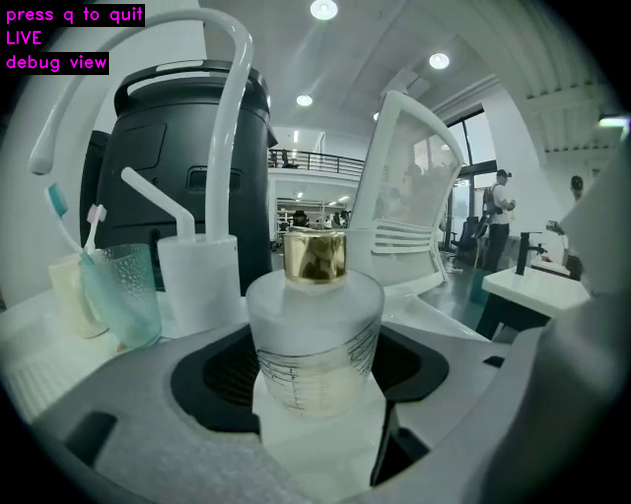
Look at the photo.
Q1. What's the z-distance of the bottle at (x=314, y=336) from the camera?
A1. 6.3 centimeters

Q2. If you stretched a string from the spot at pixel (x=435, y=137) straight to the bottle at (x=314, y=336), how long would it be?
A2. 50.8 centimeters

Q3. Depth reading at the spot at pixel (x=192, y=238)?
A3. 8.1 centimeters

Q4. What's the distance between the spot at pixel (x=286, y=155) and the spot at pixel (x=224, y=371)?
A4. 620.5 centimeters

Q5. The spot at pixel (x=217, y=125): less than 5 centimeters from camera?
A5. No

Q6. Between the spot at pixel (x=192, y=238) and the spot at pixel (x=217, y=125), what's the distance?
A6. 7.6 centimeters

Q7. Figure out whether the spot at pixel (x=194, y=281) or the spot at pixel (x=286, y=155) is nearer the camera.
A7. The spot at pixel (x=194, y=281)

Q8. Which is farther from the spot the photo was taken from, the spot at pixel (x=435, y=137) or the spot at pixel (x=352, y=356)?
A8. The spot at pixel (x=435, y=137)

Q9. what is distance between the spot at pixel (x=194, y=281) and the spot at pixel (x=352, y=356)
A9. 10.5 centimeters

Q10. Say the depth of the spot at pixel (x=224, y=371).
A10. 6.2 centimeters

